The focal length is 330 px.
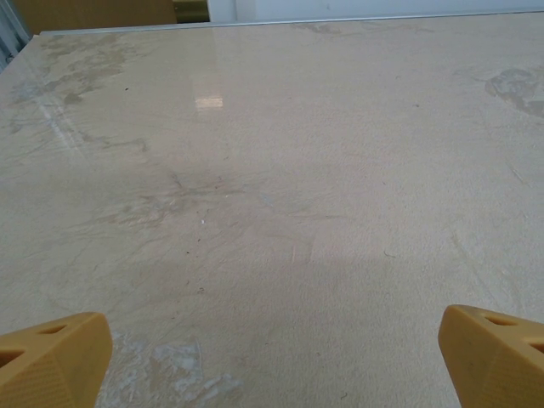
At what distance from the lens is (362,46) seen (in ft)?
1.089

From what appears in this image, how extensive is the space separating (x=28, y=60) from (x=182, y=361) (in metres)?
0.353

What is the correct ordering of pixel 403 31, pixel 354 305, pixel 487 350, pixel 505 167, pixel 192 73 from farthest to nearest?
pixel 403 31 → pixel 192 73 → pixel 505 167 → pixel 354 305 → pixel 487 350

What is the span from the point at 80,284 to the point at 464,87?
32.2 cm

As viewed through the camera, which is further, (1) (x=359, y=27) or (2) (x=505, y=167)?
(1) (x=359, y=27)

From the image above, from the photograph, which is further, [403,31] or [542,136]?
[403,31]

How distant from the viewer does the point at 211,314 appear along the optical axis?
16.4cm

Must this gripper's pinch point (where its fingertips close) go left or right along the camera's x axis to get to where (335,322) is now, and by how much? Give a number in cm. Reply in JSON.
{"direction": "right", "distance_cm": 3.0}

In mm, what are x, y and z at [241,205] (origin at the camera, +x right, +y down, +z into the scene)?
(-17, 1, 207)

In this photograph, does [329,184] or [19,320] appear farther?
[329,184]

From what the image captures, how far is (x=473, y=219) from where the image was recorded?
195 mm

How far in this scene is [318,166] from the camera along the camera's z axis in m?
0.227

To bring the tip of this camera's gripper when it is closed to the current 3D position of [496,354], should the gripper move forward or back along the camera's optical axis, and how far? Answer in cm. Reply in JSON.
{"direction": "back", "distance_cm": 2.2}

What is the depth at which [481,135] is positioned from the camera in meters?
0.242

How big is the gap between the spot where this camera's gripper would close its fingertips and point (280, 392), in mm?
67

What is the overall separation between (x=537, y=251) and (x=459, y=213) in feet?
0.139

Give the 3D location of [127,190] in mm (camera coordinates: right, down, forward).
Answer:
(-93, -9, 218)

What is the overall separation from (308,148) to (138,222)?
4.92 inches

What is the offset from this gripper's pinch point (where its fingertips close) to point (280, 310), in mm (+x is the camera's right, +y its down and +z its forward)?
(3, 18, 71)

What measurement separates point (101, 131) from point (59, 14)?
298mm

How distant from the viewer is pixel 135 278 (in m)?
0.178

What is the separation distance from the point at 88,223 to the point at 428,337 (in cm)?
19.7

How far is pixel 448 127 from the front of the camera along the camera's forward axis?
249 mm

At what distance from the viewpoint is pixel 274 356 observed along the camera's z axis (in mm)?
151

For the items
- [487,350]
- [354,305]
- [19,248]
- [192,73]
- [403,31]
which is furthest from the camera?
[403,31]

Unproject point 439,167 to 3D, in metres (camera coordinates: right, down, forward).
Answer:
(0.114, -0.024, 0.222)

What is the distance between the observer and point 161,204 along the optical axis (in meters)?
0.210
